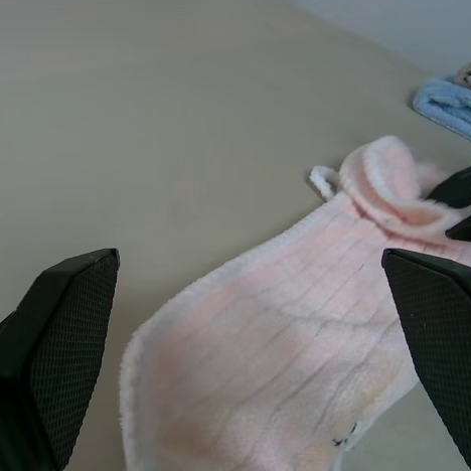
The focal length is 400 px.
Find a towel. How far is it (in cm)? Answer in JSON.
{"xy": [266, 369], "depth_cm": 17.3}
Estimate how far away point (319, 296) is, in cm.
21.3
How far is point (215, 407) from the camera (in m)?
0.155
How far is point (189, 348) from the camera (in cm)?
16.8
